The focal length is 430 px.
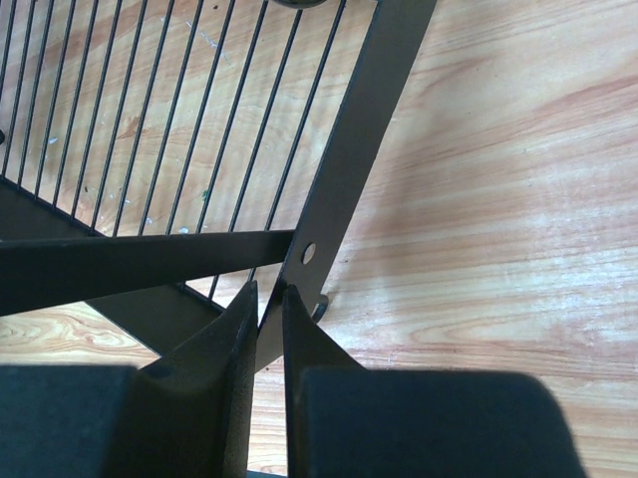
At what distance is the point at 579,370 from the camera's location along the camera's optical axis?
0.173 metres

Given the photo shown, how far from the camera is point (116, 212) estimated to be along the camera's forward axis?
25.9cm

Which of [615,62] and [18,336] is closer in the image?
[615,62]

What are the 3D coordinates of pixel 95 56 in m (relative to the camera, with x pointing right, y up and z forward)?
(-0.139, 0.114, 0.255)

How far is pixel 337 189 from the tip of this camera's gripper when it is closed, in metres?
0.042

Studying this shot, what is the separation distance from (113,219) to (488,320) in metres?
0.219

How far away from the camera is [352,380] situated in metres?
0.034

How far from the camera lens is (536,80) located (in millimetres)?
170

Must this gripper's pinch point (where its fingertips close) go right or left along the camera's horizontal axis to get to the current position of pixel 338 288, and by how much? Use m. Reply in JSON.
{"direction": "right", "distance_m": 0.025}

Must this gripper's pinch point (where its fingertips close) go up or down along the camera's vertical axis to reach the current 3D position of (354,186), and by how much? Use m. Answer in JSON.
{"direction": "up", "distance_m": 0.038}

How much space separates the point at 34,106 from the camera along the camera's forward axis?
0.280 meters

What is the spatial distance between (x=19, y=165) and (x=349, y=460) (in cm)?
34.6

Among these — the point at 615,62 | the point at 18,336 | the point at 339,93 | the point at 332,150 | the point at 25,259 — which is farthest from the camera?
the point at 18,336

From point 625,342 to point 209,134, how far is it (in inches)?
8.13

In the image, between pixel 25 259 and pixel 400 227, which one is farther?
pixel 400 227

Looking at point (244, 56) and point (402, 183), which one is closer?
point (402, 183)

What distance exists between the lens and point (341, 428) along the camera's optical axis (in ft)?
0.104

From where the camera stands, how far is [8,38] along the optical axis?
0.283m

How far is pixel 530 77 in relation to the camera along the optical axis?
0.560 ft

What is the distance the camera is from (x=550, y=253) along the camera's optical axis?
0.568ft

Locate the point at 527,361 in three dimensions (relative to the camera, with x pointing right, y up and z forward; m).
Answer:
(0.084, -0.050, 0.180)

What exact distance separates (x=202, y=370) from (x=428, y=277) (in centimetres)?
13.5

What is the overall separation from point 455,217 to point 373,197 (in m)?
0.036

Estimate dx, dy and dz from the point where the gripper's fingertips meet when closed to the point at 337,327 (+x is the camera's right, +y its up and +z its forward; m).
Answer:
(0.025, -0.024, 0.061)

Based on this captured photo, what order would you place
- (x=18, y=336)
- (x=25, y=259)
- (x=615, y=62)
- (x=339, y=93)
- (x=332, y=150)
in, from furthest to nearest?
(x=18, y=336)
(x=339, y=93)
(x=615, y=62)
(x=332, y=150)
(x=25, y=259)

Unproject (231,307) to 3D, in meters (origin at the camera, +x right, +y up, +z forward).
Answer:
(-0.024, -0.019, 0.118)

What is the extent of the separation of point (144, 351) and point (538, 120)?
9.54 inches
